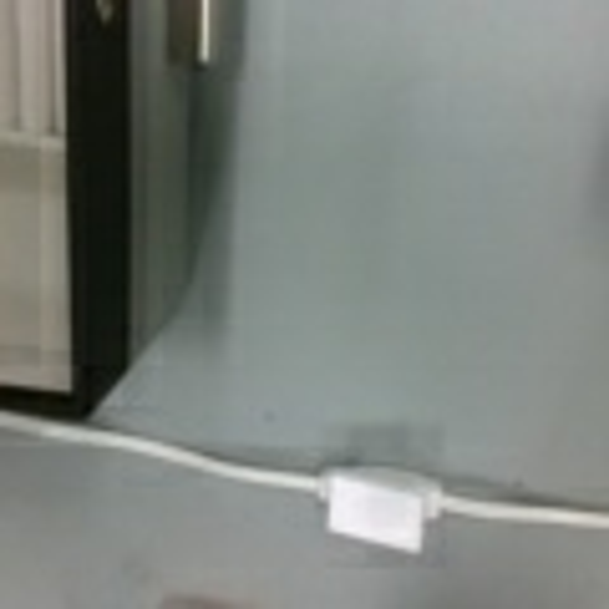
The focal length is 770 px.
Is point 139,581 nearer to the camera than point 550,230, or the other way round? point 550,230
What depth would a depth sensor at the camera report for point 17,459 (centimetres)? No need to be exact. 40
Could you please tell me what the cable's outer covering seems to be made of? Plastic or rubber
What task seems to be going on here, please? The task isn't clear from this photo, though it may involve handling or inspecting the white cable.
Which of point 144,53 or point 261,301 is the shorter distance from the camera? point 144,53
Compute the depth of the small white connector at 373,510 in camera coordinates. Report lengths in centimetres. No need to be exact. 35
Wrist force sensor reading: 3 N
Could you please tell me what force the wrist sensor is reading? The wrist force sensor is reading 3 N.
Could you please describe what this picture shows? A white cable with a small white box-like piece along it runs across a plain grey surface, with part of a dark-framed object with a pale front at the upper left.
